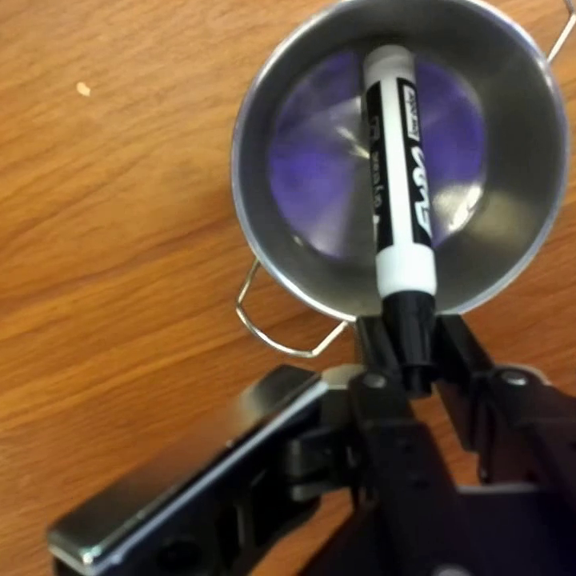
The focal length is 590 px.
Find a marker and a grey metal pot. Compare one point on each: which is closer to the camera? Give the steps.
Marker: at (406, 269), depth ~ 17.2 cm
Grey metal pot: at (492, 105), depth ~ 19.7 cm
Comparison: 17.2 < 19.7
Closer: marker
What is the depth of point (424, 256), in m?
0.173
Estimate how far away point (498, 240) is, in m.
0.201
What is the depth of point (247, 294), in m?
0.256
